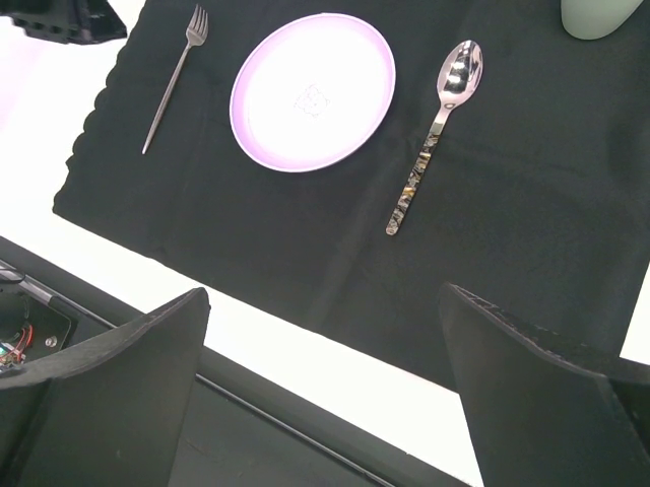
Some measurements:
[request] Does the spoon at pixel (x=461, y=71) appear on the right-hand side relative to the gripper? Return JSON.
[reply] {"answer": true}
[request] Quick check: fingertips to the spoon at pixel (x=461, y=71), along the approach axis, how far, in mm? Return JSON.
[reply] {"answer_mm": 312}
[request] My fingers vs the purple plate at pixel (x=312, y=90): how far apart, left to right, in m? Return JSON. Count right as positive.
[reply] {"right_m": -0.015}
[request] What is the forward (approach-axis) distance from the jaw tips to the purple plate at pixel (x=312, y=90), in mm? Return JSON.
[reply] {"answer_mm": 362}
